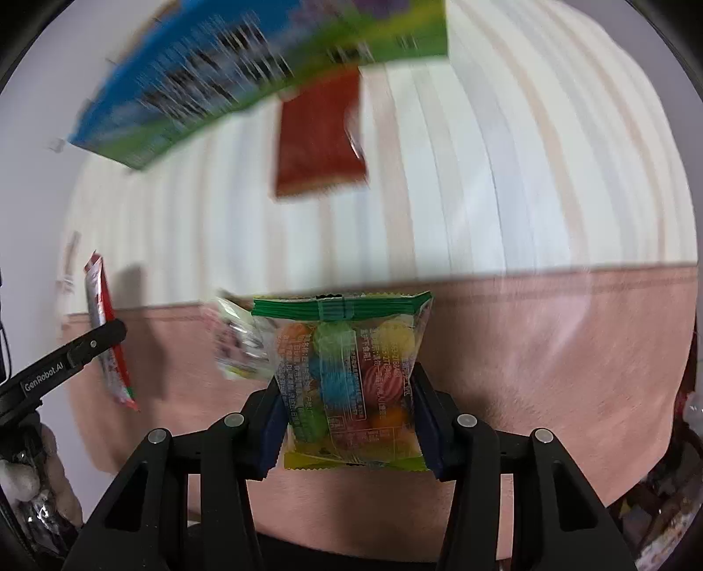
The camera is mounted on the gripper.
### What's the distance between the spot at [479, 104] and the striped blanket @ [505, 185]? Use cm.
6.3

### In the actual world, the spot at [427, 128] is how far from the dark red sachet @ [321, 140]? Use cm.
7.2

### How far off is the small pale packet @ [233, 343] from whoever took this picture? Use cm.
18.9

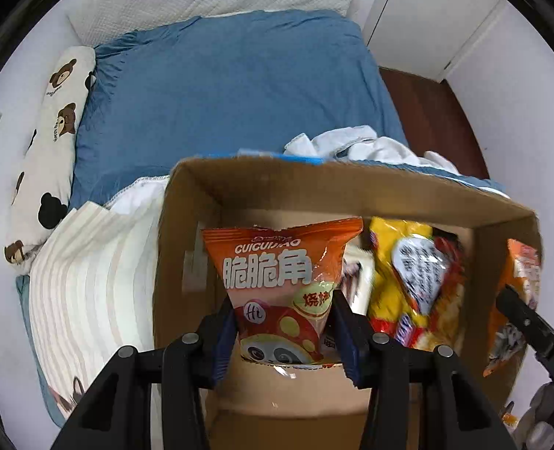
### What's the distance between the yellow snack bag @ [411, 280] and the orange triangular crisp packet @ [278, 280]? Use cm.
14.9

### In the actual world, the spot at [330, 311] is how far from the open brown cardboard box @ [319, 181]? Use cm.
8.2

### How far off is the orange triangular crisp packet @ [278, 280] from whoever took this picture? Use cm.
9.2

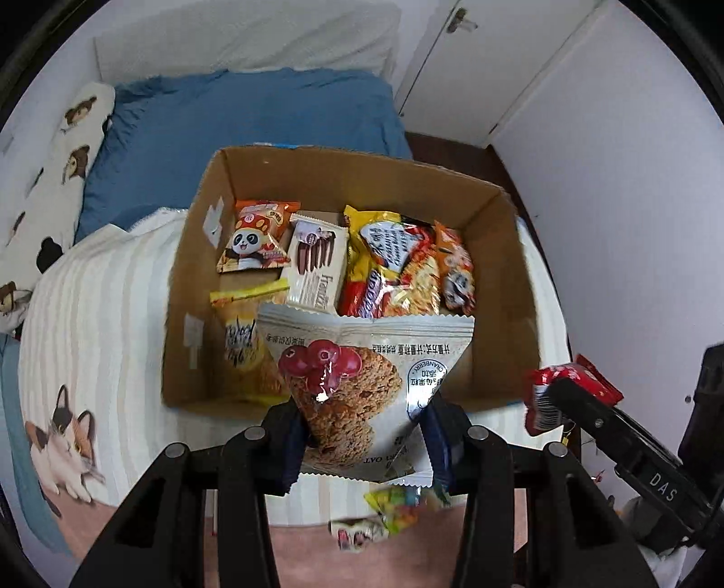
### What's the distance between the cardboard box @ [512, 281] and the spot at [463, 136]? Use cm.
197.5

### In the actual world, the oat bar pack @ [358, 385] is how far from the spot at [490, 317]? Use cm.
27.1

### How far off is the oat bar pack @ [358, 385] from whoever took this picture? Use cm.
9.3

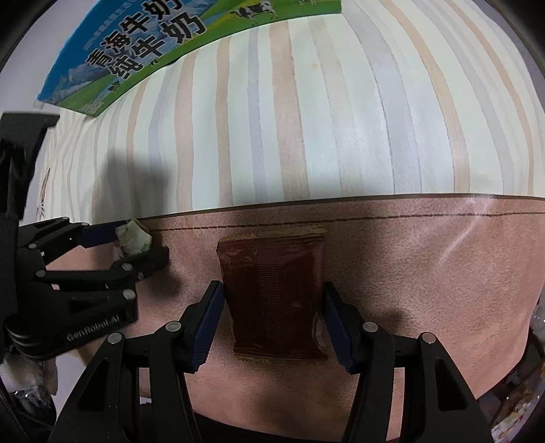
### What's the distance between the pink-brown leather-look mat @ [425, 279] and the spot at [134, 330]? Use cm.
26.9

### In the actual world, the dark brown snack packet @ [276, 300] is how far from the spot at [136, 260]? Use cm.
9.6

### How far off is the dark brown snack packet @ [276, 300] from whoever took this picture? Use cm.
9.9

